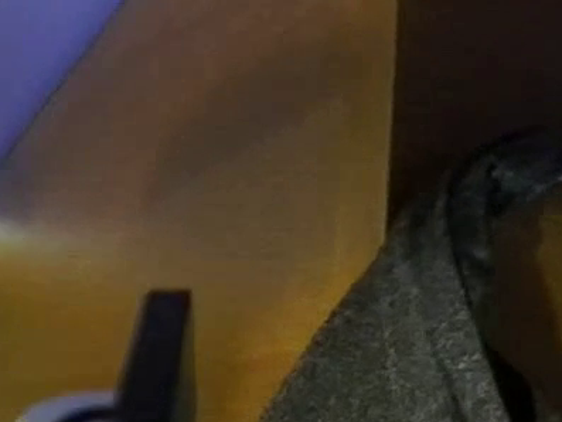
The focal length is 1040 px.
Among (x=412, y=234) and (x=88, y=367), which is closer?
(x=412, y=234)

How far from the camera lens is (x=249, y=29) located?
473 millimetres

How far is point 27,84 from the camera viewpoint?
0.951 meters

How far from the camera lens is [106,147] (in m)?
0.708

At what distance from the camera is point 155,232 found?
559 mm

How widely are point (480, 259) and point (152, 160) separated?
1.096ft

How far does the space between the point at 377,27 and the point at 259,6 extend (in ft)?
0.431

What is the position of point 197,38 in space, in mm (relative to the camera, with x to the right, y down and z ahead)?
(-44, -92, 552)

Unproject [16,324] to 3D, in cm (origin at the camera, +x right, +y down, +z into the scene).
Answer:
(-23.6, 10.2, 92.3)

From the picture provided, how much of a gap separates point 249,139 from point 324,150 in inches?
3.27

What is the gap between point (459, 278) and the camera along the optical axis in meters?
0.282

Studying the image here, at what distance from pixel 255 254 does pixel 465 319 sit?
150 millimetres

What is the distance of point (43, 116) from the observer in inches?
39.56

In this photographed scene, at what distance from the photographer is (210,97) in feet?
1.674

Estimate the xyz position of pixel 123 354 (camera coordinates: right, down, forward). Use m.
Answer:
(-0.087, 0.080, 0.575)

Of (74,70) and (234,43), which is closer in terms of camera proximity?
(234,43)

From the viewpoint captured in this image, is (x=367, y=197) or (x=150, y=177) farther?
(x=150, y=177)

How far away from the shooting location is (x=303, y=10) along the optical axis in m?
0.411

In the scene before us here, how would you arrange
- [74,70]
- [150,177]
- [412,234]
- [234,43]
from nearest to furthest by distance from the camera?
1. [412,234]
2. [234,43]
3. [150,177]
4. [74,70]

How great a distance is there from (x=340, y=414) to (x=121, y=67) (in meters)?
0.462

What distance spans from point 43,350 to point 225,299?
1.295 ft

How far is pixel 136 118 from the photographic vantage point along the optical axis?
646 mm

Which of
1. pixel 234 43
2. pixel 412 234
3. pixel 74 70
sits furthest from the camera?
pixel 74 70
